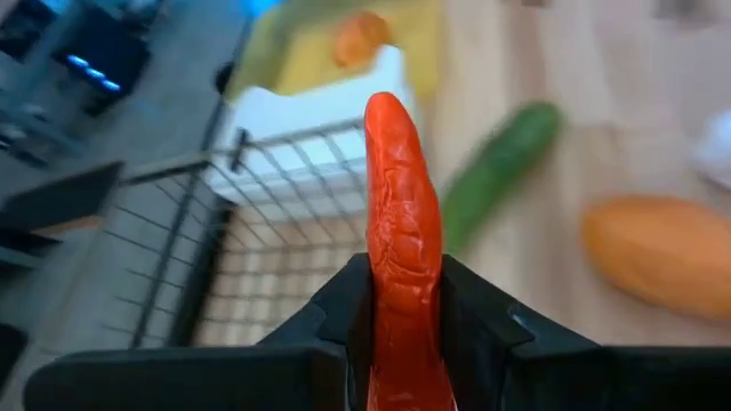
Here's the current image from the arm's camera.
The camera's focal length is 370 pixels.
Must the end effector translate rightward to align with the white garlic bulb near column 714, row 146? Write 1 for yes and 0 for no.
1

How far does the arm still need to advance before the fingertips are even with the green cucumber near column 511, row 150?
19.4 centimeters

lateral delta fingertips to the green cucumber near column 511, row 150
right: 10.2 centimeters

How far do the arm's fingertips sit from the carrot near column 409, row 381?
3.1 centimeters

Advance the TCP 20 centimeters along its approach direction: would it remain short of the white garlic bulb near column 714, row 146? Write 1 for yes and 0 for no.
0

